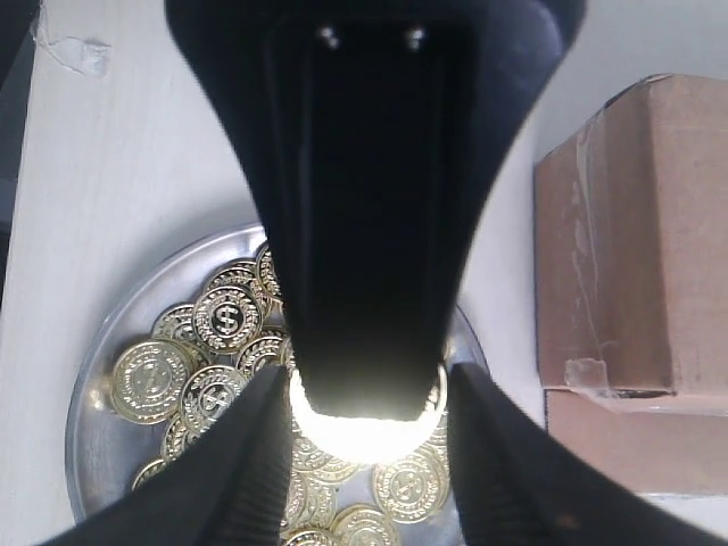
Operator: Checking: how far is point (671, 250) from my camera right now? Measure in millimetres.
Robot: 228mm.
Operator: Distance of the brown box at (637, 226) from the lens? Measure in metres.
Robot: 0.240m.
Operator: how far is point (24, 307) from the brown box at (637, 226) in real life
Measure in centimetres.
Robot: 28.3cm.
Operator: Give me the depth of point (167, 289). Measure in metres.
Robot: 0.278m.
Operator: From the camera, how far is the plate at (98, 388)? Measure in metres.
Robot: 0.261m.
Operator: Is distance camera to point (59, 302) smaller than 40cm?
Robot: Yes.
